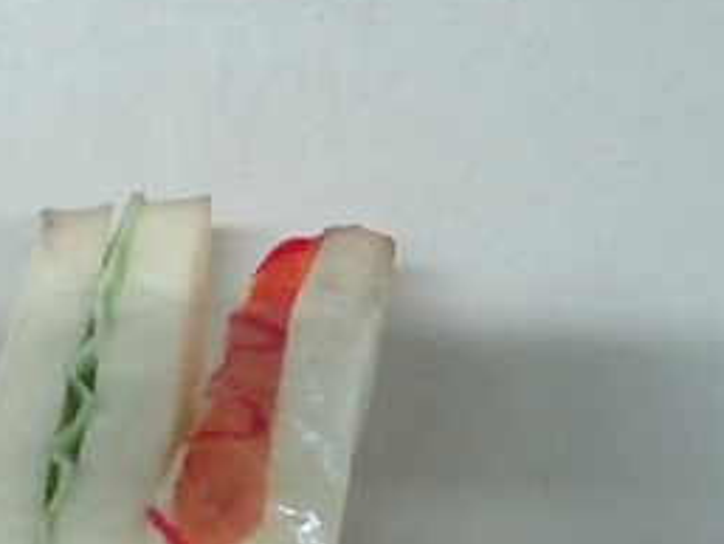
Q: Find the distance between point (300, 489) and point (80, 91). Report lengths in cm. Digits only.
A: 9.6
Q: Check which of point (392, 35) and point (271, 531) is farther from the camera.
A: point (392, 35)
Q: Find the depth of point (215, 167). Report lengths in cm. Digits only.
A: 20.1
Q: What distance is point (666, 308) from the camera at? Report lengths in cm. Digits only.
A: 21.3
